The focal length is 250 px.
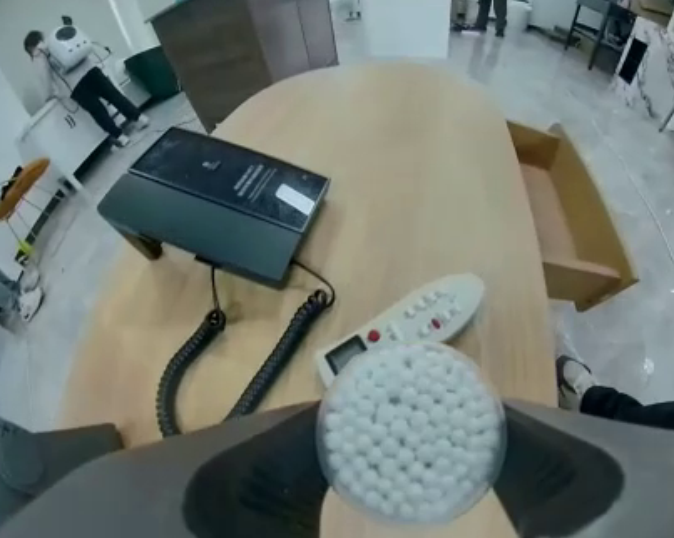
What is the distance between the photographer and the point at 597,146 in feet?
2.701

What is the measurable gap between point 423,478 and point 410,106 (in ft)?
1.455

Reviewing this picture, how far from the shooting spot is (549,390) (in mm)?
123

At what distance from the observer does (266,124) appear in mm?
397

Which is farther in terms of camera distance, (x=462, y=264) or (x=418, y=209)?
(x=418, y=209)

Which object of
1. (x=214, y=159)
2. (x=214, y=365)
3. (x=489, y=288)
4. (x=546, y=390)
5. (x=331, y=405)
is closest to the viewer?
(x=331, y=405)

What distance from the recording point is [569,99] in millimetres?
1115

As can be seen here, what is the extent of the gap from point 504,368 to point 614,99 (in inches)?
113.84

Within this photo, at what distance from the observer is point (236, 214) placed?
0.210m

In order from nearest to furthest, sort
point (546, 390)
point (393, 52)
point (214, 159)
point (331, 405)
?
1. point (331, 405)
2. point (546, 390)
3. point (214, 159)
4. point (393, 52)

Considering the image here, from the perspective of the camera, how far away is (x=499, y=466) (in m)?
0.056

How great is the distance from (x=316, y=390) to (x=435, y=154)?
27.9 centimetres

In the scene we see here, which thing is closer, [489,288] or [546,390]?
[546,390]

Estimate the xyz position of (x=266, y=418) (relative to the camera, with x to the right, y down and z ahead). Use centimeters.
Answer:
(-2.3, 4.5, 7.1)

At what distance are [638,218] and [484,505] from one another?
1.282m

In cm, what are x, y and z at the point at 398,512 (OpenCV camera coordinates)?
(1.4, 7.4, 5.7)

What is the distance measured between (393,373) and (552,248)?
390 mm

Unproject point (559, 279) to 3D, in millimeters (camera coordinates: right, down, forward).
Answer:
(269, 12, 232)

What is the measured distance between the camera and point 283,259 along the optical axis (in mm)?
199

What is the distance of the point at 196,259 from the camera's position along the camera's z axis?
8.04 inches

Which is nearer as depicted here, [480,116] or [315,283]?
[315,283]

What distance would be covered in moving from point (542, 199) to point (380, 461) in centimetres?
49.0

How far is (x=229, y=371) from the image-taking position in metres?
0.191
